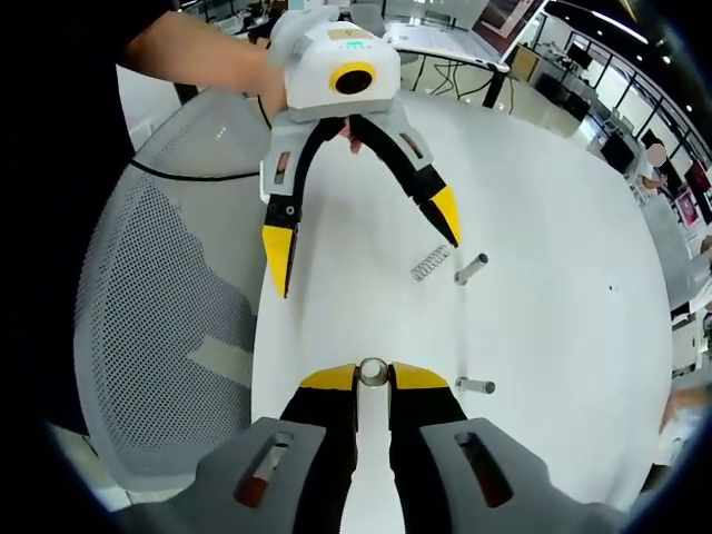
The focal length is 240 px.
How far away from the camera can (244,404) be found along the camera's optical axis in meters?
0.208

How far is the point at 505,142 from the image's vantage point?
394mm

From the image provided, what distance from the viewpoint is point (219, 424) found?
16.5 cm

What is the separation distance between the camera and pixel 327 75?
9.7 centimetres

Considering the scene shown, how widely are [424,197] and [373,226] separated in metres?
0.115

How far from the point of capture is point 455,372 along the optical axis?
0.706ft

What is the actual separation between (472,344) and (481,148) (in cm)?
35.3

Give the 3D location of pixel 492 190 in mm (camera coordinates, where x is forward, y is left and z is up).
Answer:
(324, -201, 115)

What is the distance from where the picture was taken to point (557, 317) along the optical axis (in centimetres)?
24.2

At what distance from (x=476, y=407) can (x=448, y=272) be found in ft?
0.526

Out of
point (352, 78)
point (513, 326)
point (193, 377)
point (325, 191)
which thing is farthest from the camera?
point (325, 191)

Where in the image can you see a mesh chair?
(168, 323)

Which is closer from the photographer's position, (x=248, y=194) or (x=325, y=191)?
(x=248, y=194)

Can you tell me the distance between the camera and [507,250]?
27.9 cm

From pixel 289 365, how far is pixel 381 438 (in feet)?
0.387

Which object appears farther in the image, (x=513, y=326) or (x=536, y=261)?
(x=536, y=261)

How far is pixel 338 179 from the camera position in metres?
0.311

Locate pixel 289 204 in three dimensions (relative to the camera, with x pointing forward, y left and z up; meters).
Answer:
(0.144, 0.049, 0.038)
